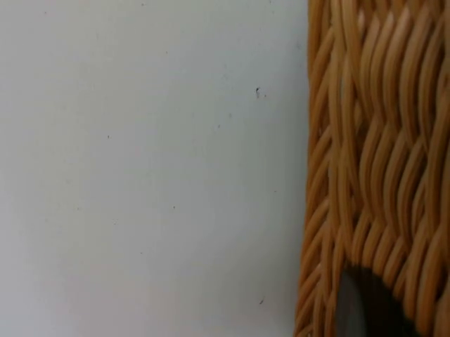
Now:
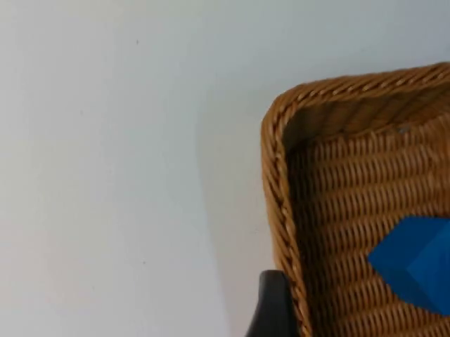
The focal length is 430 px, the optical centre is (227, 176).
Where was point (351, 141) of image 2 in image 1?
out of view
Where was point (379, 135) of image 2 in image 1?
out of view
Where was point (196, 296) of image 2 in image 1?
out of view
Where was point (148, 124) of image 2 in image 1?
out of view
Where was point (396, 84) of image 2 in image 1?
out of view
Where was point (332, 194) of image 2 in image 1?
out of view
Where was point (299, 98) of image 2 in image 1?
out of view
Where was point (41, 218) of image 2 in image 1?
out of view
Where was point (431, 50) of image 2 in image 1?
out of view
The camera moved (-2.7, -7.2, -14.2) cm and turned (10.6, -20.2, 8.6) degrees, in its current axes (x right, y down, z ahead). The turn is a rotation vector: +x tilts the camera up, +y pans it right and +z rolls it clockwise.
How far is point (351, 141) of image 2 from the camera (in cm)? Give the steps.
Same point in image 1: out of view, so can't triangulate
Depth ~ 34.2 cm
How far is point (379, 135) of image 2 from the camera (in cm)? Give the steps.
Same point in image 1: out of view, so can't triangulate
Depth ~ 34.8 cm
